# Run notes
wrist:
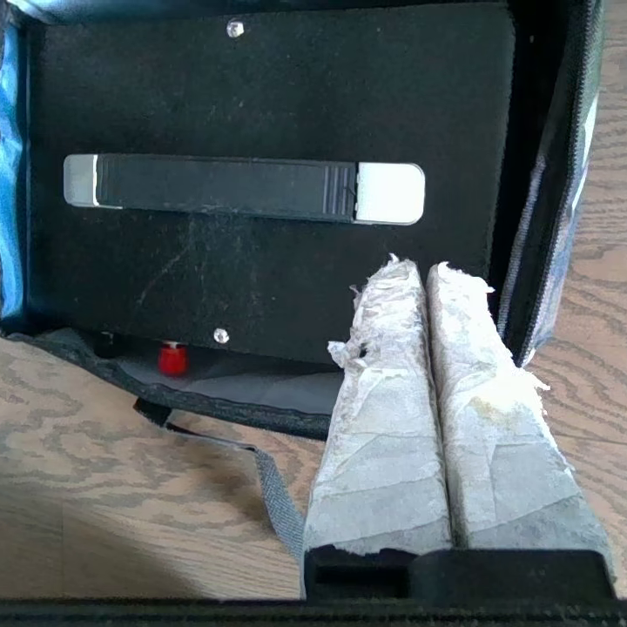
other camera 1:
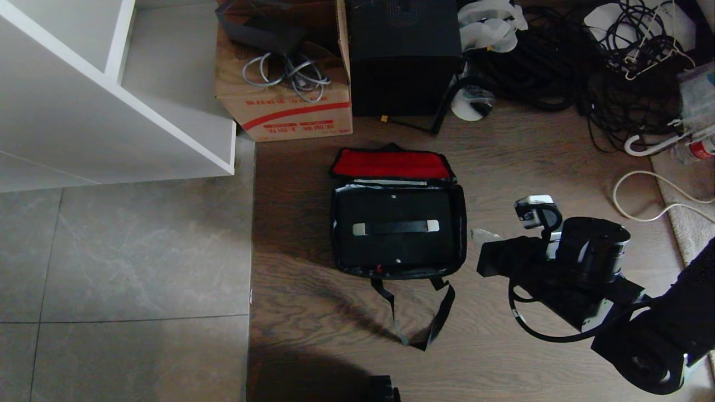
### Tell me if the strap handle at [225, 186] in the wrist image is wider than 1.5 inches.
No

